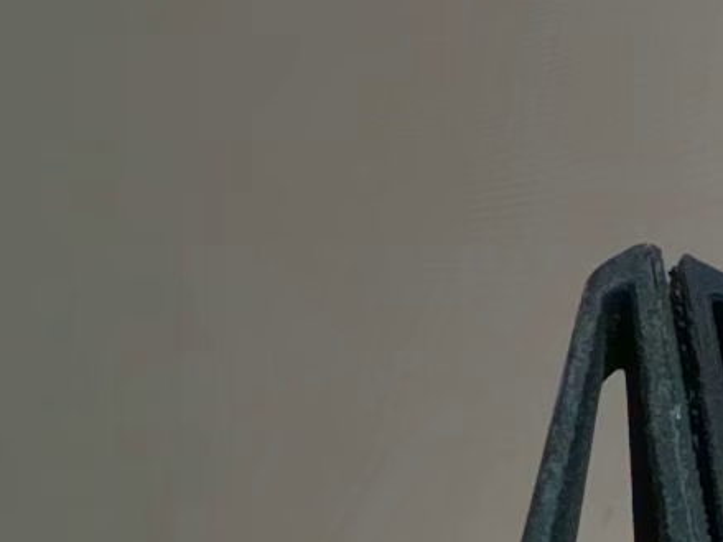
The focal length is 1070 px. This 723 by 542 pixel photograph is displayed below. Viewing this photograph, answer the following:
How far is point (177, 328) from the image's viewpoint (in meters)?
0.652

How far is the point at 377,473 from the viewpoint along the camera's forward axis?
2.305 feet

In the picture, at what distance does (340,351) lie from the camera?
25.29 inches

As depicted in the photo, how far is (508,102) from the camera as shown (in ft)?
1.724

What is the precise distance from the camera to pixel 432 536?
732 mm

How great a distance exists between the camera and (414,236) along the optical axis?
58.4 cm

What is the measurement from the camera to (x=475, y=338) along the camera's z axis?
2.029ft

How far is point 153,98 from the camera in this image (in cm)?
56.0

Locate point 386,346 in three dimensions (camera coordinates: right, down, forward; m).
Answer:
(0.017, 0.045, 0.635)

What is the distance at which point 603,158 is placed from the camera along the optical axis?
534 millimetres

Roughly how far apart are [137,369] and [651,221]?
321 mm

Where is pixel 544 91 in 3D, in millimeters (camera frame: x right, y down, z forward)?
(89, -86, 518)

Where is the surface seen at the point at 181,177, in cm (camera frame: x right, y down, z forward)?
(-8.8, -4.7, 58.6)

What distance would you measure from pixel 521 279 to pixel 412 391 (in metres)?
0.109
